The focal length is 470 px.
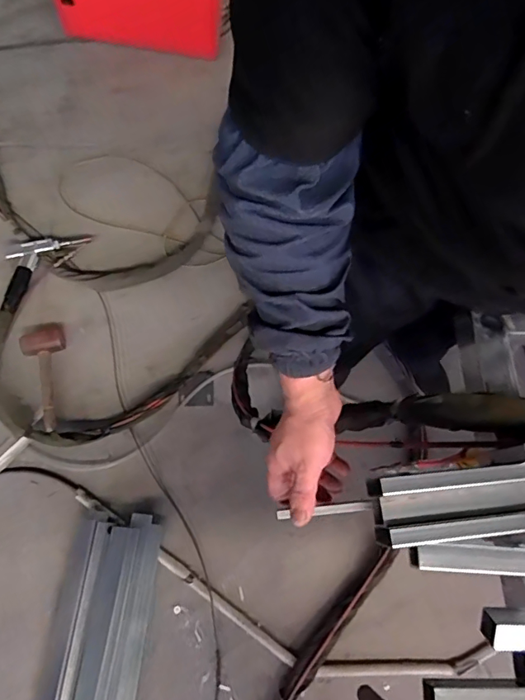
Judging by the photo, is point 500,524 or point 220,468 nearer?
point 500,524

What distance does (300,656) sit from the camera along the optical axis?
3.779ft

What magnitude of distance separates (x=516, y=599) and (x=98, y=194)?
158.6cm

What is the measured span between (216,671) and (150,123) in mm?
1753

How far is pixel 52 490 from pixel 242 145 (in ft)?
3.890

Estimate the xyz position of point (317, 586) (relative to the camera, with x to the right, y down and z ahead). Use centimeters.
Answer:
(14.2, 61.0, 121.5)

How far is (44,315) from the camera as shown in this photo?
1415 mm

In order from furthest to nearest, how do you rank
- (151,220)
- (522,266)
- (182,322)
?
1. (151,220)
2. (182,322)
3. (522,266)

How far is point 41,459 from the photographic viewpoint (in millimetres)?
1283

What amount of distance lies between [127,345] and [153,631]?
75.4cm

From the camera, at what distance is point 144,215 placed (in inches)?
63.53

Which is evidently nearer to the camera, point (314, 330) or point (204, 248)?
point (314, 330)

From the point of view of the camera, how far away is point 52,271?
1457mm

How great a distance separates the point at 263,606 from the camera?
3.918 ft

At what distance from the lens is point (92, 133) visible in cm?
172.0

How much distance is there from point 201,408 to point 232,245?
98.2cm

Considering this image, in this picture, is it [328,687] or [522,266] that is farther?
[328,687]

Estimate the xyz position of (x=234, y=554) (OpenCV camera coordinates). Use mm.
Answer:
(-73, 536, 1236)

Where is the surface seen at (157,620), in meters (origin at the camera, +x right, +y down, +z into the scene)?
(-0.264, 0.677, 1.180)

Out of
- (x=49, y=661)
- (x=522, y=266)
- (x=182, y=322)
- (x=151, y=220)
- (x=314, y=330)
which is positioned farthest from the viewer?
(x=151, y=220)

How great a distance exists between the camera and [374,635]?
3.968 ft

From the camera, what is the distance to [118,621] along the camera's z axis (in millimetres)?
1155

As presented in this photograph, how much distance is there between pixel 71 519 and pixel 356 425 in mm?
921
